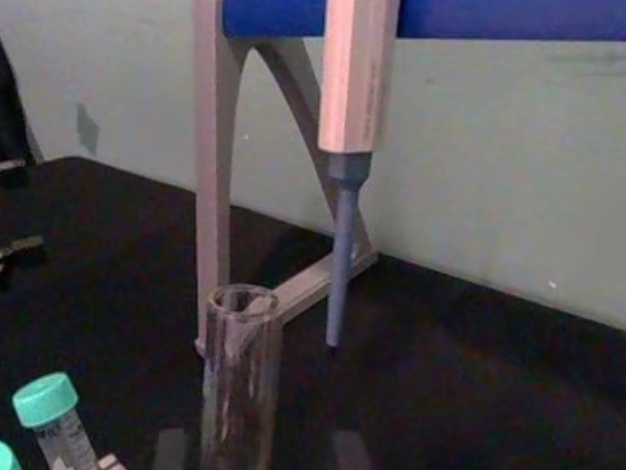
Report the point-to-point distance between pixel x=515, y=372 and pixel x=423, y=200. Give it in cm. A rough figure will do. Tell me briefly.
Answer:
About 14 centimeters.
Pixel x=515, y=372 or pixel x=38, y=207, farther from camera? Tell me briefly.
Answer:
I'd go with pixel x=38, y=207.
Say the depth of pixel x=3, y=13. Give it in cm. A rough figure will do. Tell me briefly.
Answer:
I'd say 84 centimeters.
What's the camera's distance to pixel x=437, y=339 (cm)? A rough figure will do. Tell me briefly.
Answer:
That's 41 centimeters.
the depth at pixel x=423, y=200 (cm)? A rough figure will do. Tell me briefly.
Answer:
I'd estimate 47 centimeters.
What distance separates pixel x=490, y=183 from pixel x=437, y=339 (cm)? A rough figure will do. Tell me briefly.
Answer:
The distance is about 11 centimeters.
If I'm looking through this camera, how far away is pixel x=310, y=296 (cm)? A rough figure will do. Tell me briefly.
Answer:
Roughly 46 centimeters from the viewpoint.
